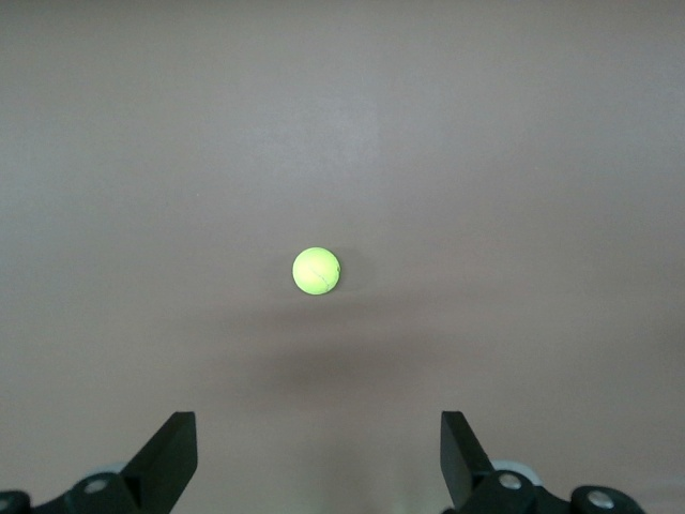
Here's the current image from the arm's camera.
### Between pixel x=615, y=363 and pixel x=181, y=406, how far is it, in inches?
26.6 in

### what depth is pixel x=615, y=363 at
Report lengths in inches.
25.0 in

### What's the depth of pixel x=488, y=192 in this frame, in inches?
23.3 in

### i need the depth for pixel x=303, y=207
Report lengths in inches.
23.3 in

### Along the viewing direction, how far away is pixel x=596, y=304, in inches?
24.4 in

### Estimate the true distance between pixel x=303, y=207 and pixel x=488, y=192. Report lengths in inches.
10.4 in

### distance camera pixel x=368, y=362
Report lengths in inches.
24.8 in

